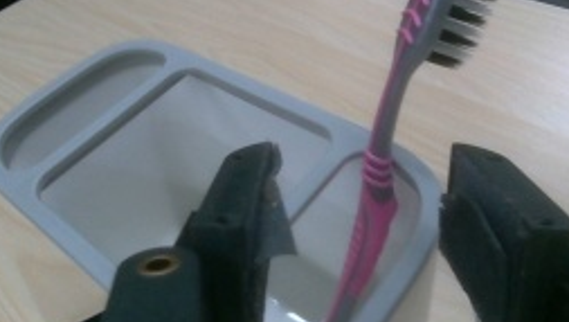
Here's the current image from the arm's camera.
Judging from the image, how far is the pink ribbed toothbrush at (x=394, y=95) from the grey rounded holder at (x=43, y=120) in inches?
5.3 inches
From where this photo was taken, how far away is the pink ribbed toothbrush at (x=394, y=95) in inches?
4.7 inches
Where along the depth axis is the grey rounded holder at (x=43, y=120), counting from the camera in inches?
7.3 inches
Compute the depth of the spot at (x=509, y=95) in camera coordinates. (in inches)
11.6 inches
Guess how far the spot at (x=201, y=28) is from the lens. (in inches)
15.6 inches
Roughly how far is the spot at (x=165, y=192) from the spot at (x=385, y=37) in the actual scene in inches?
8.0 inches
